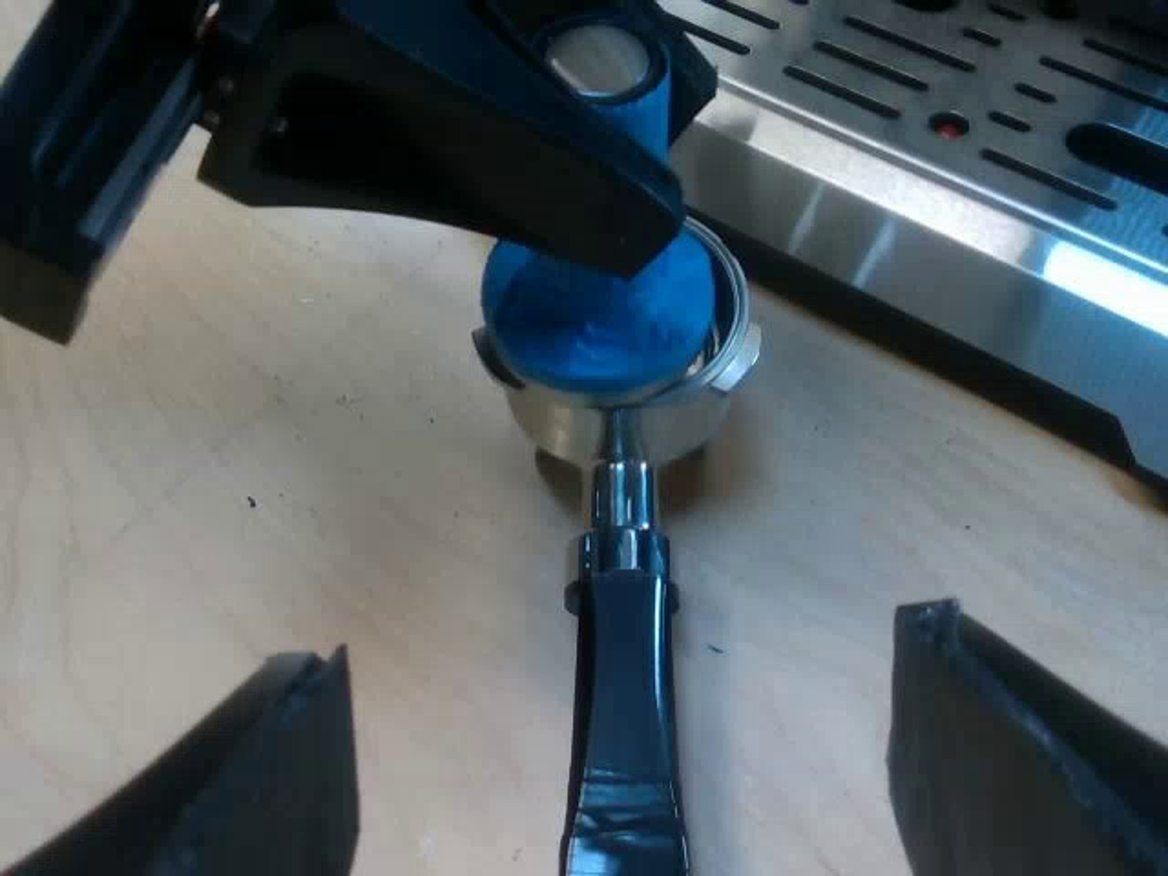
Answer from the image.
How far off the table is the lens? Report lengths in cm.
About 24.8 centimetres
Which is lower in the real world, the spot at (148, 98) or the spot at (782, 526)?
The spot at (782, 526)
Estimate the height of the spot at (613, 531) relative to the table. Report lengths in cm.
About 3.7 centimetres
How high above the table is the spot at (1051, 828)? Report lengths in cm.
About 16.4 centimetres
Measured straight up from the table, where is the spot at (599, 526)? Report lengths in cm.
About 3.3 centimetres
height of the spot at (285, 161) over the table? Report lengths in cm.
About 13.2 centimetres
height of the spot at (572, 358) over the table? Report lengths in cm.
About 7.5 centimetres
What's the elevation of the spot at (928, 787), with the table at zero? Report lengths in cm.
About 14.2 centimetres
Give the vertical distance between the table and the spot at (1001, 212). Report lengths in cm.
About 5.5 centimetres
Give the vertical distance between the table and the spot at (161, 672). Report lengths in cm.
About 0.0 centimetres
